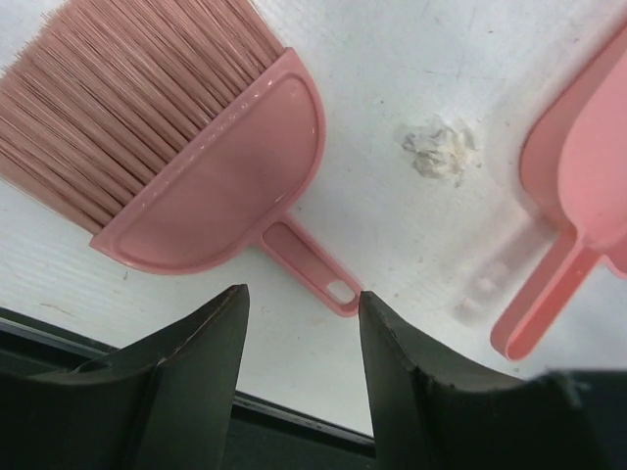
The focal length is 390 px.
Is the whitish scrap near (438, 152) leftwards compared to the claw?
no

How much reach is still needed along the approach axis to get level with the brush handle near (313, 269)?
4.1 centimetres

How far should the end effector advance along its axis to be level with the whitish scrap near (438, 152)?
7.0 centimetres

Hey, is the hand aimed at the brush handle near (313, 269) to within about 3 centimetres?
no

